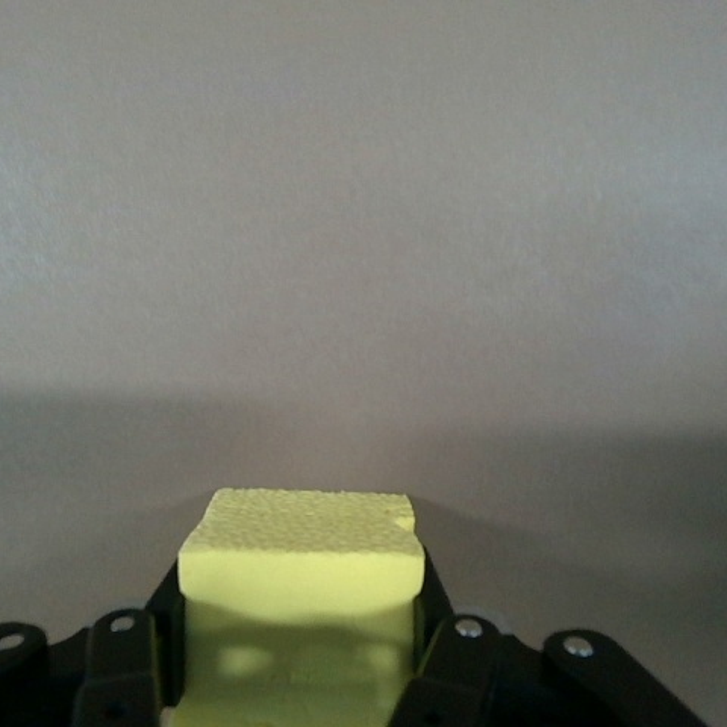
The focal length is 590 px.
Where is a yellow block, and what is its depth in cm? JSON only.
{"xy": [300, 582], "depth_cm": 12.8}
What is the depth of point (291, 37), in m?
0.174
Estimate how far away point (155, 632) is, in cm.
11.8
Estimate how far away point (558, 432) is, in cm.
18.2
